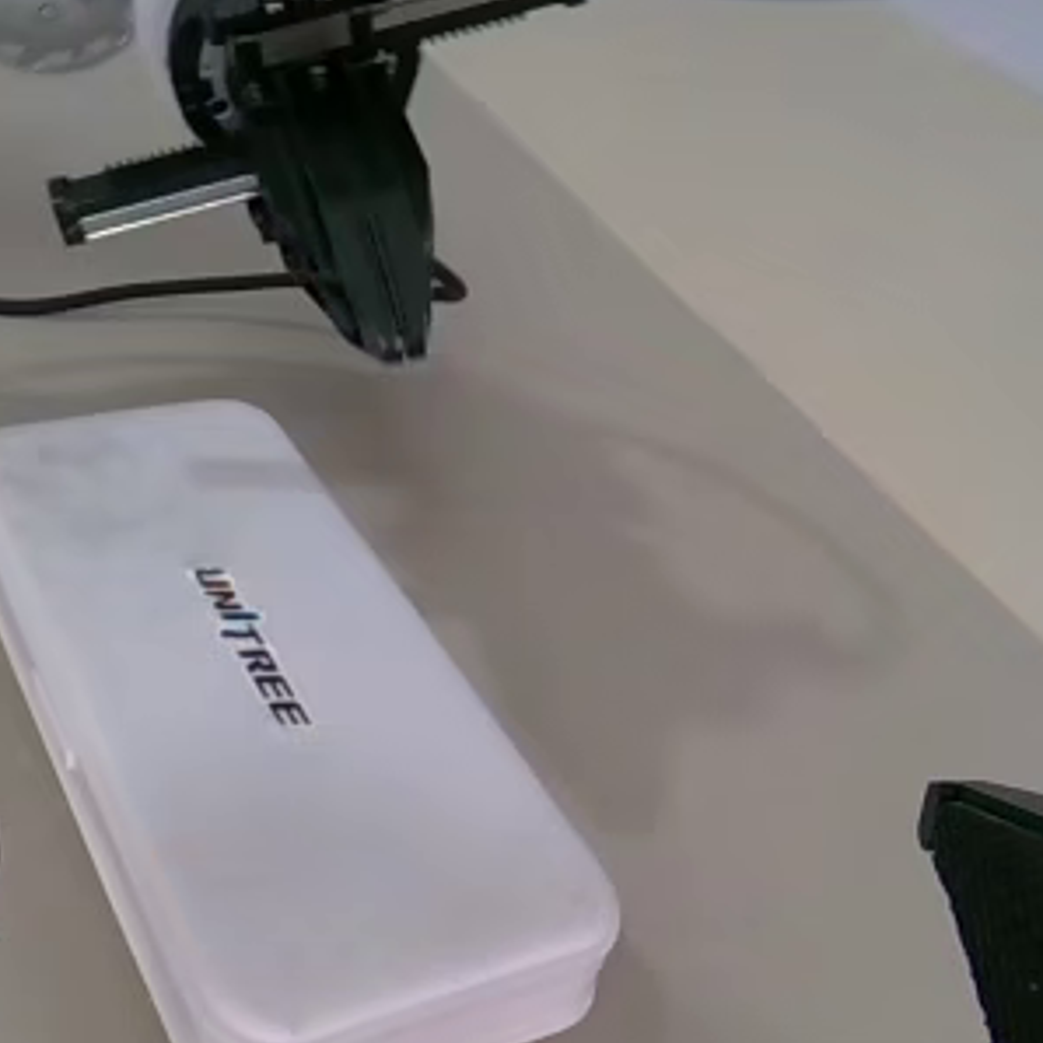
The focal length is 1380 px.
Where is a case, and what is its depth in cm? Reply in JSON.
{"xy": [362, 908], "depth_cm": 24.8}
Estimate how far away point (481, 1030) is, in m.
0.251
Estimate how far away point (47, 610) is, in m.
0.299
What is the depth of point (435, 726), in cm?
28.6
